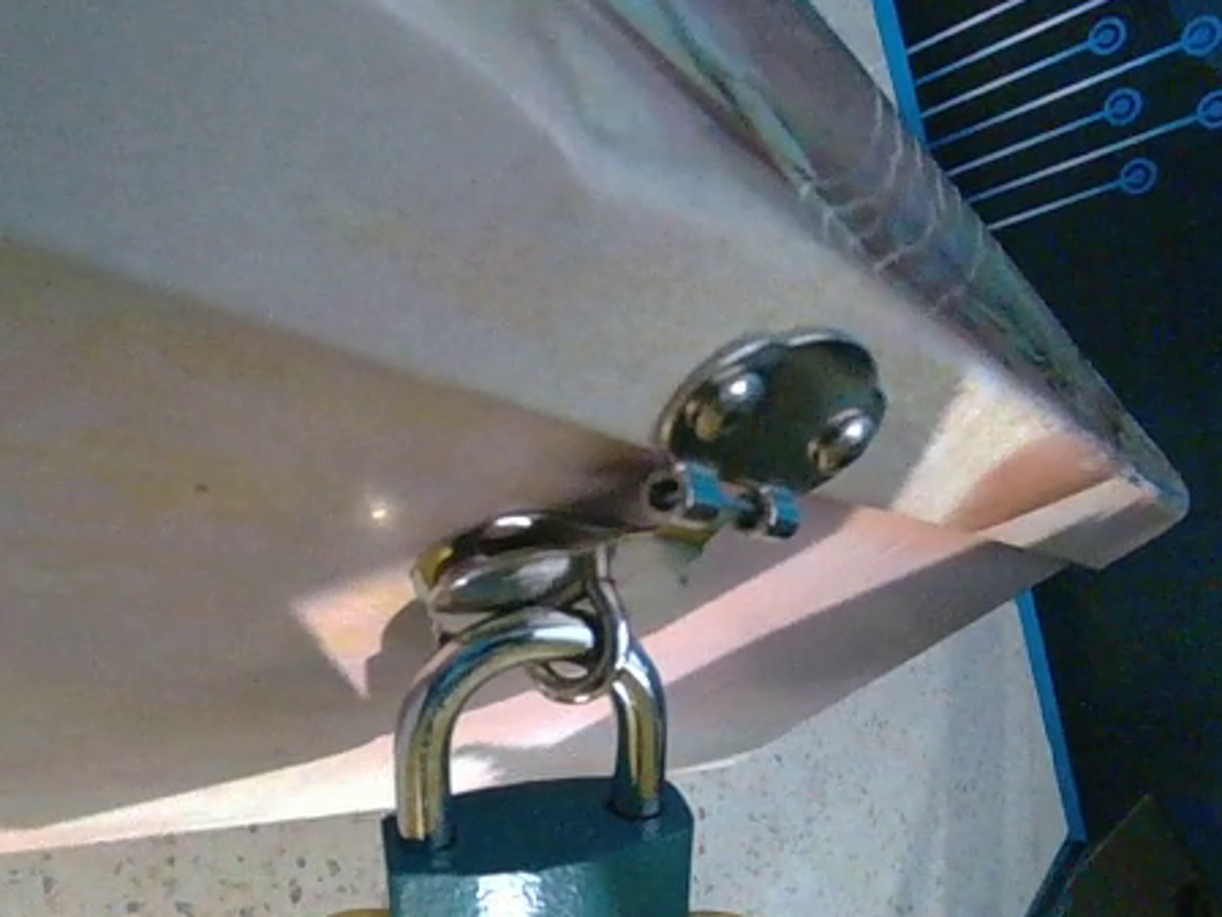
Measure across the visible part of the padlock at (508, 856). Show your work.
True size ≈ 2.4 cm
Endpoints: (389, 866), (693, 842)
Size in the image = √((693 − 389)² + (866 − 842)²) = 305 px
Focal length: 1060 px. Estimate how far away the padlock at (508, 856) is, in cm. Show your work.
Distance = focal length × true size ÷ size in the image = 1060 × 2.4 ÷ 305 = 8.3 cm
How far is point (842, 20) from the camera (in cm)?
50.7
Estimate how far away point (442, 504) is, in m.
0.066
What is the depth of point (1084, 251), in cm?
57.4
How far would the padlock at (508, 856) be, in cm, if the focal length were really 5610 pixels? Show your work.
Distance = focal length × true size ÷ size in the image = 5610 × 2.4 ÷ 305 = 44.1 cm
